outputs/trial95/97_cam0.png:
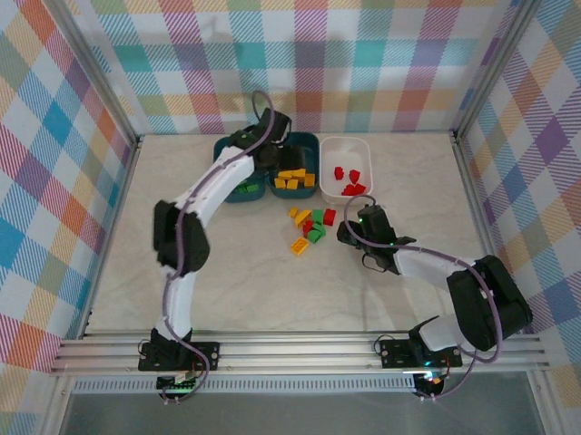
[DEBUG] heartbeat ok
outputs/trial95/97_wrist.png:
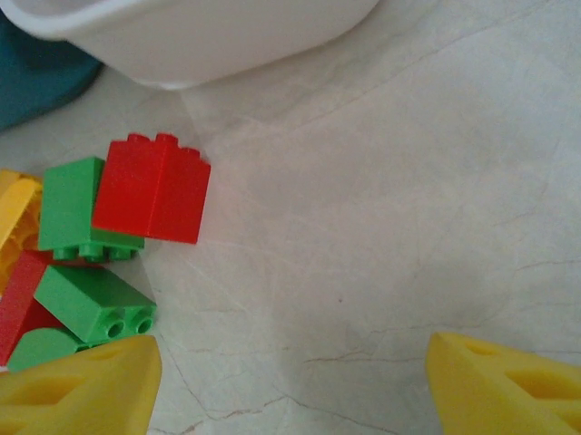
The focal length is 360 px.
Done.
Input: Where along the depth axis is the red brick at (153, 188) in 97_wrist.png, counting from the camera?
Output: 13.8 cm.
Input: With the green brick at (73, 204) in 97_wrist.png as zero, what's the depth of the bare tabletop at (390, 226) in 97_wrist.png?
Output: -2.0 cm.
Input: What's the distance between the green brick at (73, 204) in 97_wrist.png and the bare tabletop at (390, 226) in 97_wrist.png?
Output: 13.3 cm.
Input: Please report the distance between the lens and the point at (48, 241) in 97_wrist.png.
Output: 15.4 cm.
